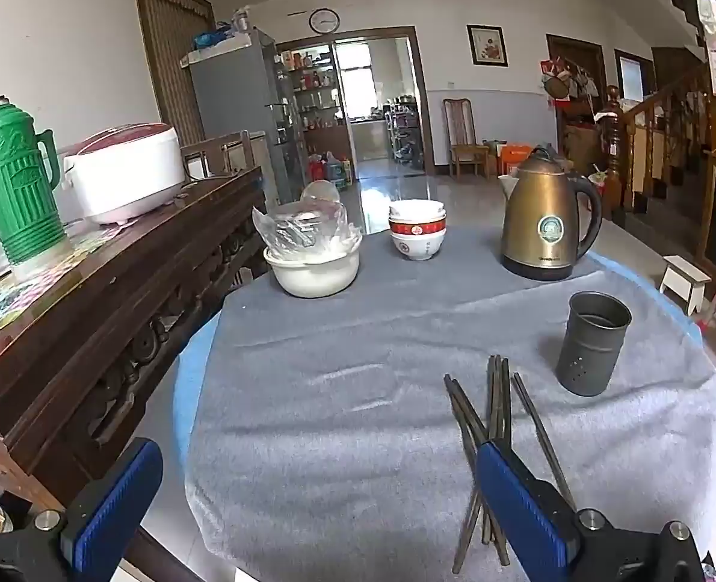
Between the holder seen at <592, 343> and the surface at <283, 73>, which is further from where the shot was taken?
The surface at <283, 73>
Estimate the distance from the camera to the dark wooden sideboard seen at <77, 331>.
Around 34.0 cm
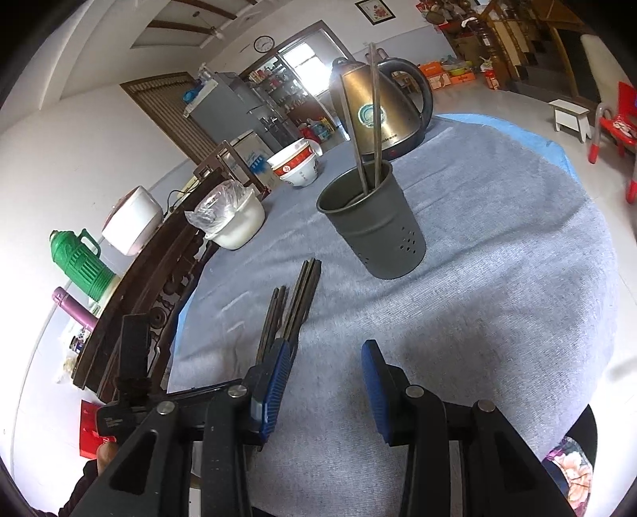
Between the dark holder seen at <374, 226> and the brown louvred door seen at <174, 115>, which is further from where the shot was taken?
The brown louvred door
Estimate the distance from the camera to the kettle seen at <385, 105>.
Around 35.6 cm
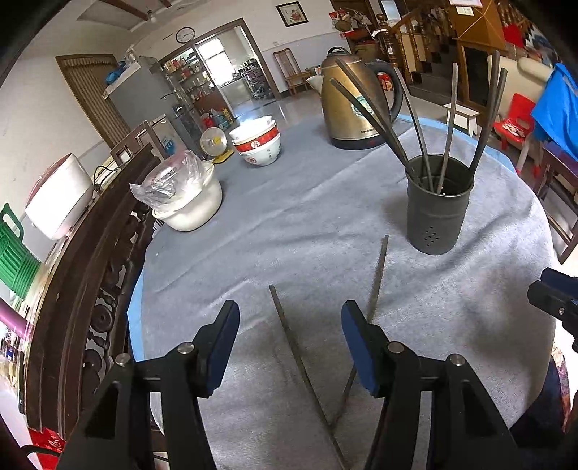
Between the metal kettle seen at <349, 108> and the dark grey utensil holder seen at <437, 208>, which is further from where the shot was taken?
The metal kettle
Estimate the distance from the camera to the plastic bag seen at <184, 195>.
Around 40.1 cm
